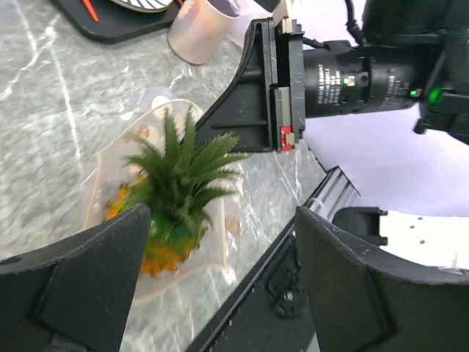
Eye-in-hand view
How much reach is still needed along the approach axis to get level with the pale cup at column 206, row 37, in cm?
40.7 centimetres
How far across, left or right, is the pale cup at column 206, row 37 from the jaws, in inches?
left 1.8 inches
